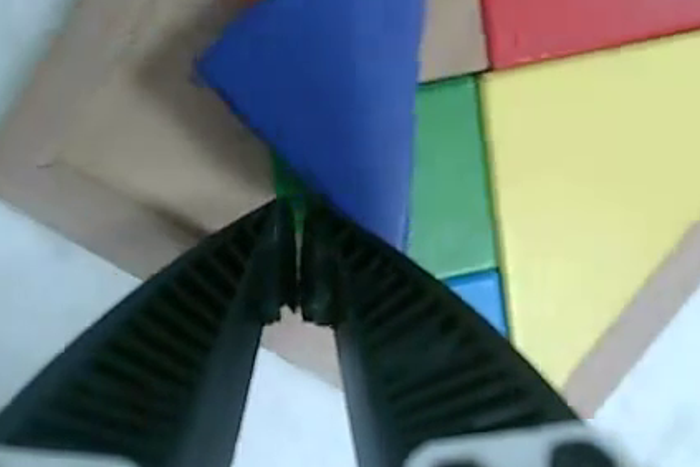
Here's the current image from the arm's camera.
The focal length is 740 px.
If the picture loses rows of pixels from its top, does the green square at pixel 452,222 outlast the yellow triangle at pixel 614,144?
yes
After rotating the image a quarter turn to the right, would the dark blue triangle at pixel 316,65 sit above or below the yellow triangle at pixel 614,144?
above
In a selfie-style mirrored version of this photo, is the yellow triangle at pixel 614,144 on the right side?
no
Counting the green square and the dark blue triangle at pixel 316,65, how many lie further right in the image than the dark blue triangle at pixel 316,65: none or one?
one
